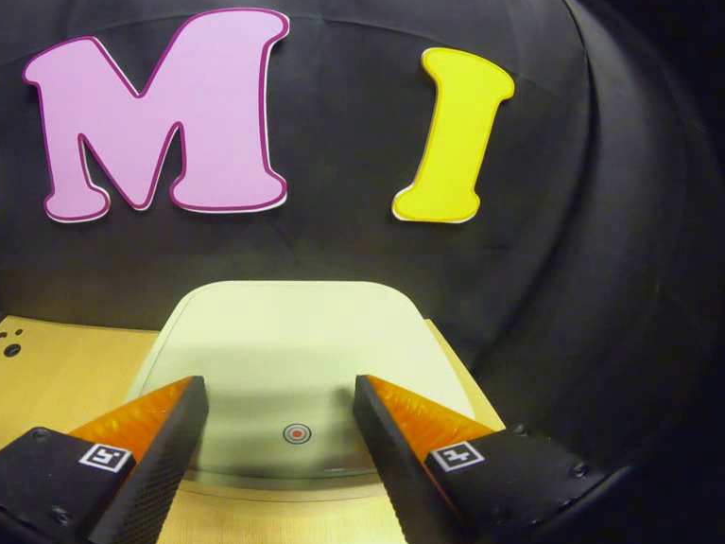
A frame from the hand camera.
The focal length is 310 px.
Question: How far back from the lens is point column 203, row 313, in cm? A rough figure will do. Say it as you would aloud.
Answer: twenty-one centimetres

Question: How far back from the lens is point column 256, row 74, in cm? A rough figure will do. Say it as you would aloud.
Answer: twenty-five centimetres

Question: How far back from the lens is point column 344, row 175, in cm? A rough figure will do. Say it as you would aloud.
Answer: thirty-seven centimetres

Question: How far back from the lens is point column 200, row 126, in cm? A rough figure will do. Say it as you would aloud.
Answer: twenty-seven centimetres

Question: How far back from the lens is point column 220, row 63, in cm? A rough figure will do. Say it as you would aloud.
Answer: twenty-three centimetres

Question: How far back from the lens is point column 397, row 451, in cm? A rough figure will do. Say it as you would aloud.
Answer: nine centimetres

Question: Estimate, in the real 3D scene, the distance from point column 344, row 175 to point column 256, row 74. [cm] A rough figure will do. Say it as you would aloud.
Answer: eighteen centimetres

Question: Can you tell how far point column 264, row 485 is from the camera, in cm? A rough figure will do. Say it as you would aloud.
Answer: eleven centimetres

